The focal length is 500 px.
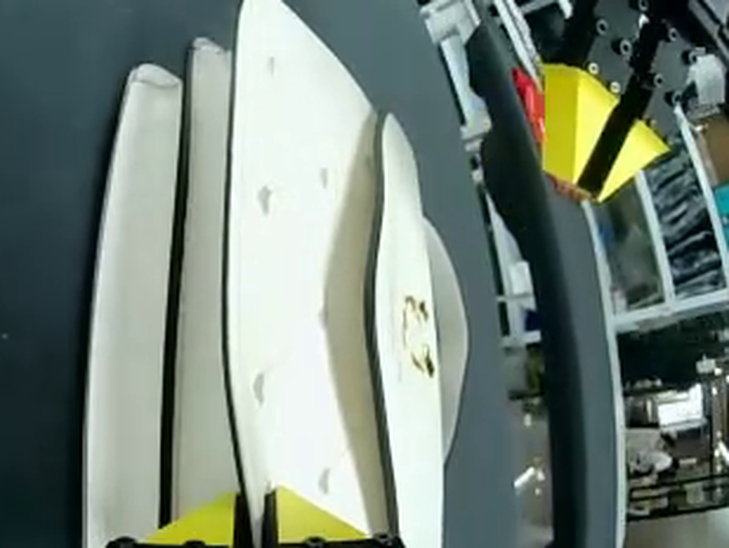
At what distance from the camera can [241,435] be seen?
0.099 m

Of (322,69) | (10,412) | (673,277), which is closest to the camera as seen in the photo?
(10,412)

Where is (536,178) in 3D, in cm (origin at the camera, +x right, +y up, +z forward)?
(35.3, 19.1, 95.7)

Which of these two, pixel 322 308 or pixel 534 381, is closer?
pixel 322 308

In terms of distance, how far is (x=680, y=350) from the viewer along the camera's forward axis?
2498mm

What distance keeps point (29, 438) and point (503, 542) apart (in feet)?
1.326

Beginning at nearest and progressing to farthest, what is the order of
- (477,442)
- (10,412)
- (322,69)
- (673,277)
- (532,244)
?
(10,412) < (322,69) < (477,442) < (532,244) < (673,277)

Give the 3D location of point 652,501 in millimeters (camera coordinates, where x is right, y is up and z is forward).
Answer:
(2887, -2036, 3847)

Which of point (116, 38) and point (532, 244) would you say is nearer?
point (116, 38)

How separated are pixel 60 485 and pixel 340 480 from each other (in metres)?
0.079

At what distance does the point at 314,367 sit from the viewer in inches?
5.00

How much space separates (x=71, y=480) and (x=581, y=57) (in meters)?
0.207

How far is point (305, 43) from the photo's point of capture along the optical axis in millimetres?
156

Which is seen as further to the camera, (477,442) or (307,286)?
(477,442)

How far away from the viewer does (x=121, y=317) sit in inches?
5.34

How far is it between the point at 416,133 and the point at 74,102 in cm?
29.8

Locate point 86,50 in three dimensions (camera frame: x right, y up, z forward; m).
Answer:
(-0.098, 0.085, 0.151)

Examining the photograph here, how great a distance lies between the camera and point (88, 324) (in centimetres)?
13.1

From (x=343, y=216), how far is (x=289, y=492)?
8.4 centimetres

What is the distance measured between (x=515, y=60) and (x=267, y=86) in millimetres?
1164

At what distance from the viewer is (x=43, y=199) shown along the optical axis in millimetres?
126

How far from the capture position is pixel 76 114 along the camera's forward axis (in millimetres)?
142

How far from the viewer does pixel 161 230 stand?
0.502ft
